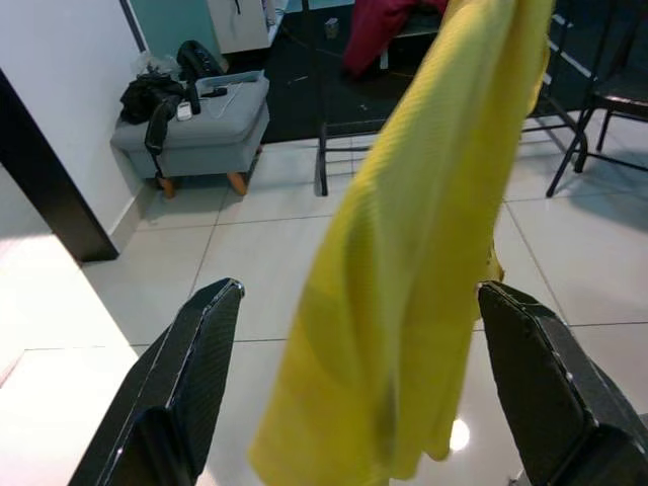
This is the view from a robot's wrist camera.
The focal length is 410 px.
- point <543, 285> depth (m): 1.150
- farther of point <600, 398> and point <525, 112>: point <525, 112>
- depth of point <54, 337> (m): 1.172
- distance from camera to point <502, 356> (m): 0.094
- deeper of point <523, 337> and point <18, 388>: point <18, 388>
